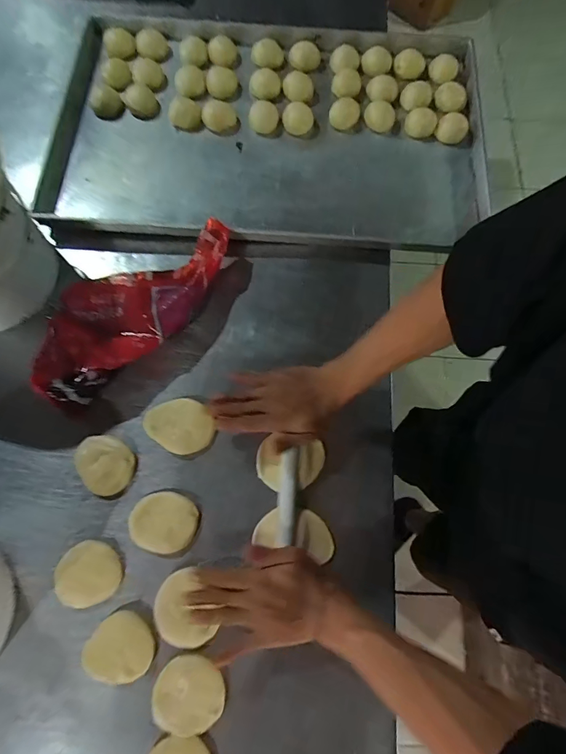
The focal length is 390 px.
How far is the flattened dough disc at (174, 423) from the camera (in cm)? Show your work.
Endpoints: (142, 426), (215, 426)
Real span ≈ 10.0 cm
Span in pixels = 215 - 142 = 73 px
Distance = focal length × real span / span in pixels = 390 × 10.0 / 73 = 53.4 cm
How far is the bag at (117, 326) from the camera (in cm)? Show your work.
Endpoints: (31, 385), (227, 227)
Real span ≈ 35.5 cm
Span in pixels = √((227 - 31)² + (385 - 227)²) = 252 px
Distance = focal length × real span / span in pixels = 390 × 35.5 / 252 = 54.9 cm
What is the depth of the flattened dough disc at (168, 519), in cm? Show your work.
Endpoints: (127, 522), (200, 522)
Real span ≈ 9.0 cm
Span in pixels = 200 - 127 = 73 px
Distance = focal length × real span / span in pixels = 390 × 9.0 / 73 = 48.1 cm
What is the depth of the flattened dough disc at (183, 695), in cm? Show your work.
Endpoints: (189, 653), (189, 737)
Real span ≈ 9.2 cm
Span in pixels = 737 - 653 = 84 px
Distance = focal length × real span / span in pixels = 390 × 9.2 / 84 = 42.7 cm
